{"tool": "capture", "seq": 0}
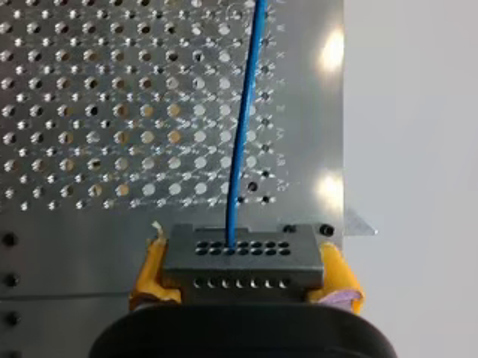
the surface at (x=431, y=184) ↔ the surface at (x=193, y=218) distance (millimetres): 201
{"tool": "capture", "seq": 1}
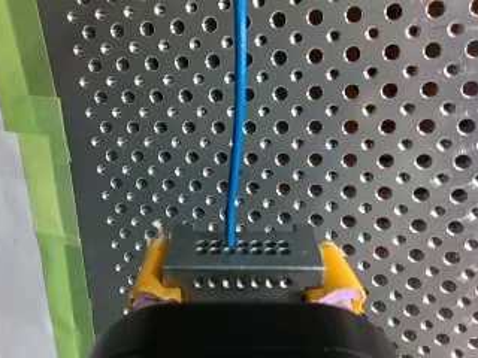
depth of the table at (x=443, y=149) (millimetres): 253
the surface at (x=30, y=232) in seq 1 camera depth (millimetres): 360
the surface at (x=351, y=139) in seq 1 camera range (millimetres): 264
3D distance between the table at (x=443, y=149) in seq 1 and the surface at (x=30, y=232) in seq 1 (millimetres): 306
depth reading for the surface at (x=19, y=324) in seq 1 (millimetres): 407
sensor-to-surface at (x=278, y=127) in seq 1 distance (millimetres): 276
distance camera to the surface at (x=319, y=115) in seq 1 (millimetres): 264
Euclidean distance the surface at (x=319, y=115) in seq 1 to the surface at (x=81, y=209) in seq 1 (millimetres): 189
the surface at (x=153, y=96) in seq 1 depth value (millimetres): 290
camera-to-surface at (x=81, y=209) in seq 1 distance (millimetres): 335
